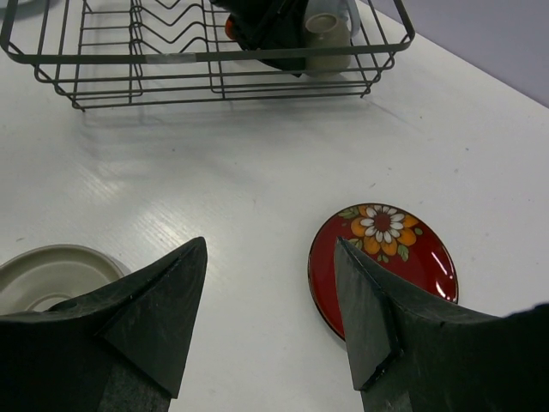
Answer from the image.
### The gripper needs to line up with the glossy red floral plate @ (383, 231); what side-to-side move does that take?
11.9 cm right.

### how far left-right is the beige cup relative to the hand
5.8 cm right, roughly.

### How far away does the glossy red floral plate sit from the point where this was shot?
About 37.9 cm from the camera.

